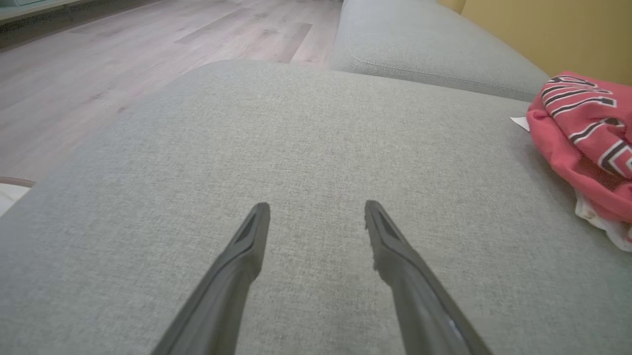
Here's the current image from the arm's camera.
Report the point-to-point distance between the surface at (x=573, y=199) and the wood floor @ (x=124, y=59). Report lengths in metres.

1.70 m

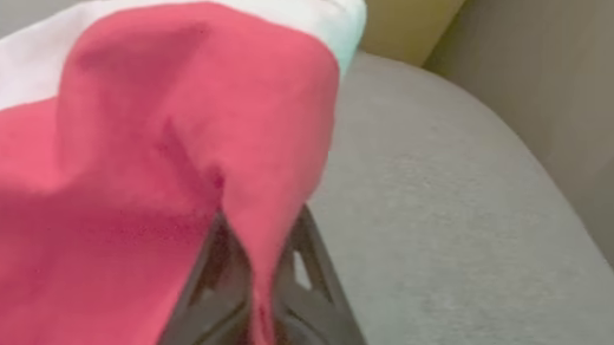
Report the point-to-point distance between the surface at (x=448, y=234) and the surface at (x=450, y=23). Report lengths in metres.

0.27 m

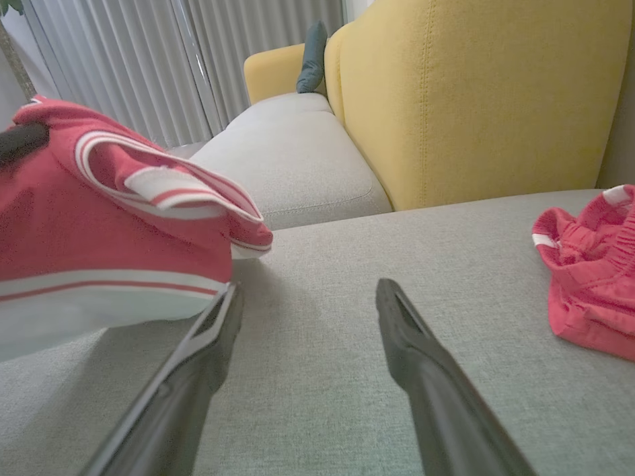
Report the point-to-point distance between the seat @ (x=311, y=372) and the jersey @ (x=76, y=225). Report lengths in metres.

0.17 m

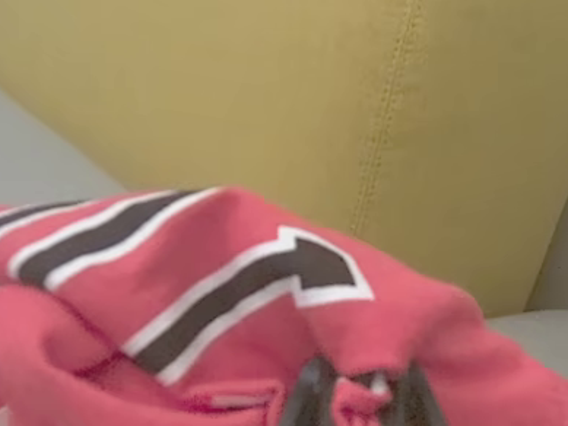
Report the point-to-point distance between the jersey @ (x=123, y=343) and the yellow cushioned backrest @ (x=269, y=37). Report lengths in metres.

0.53 m

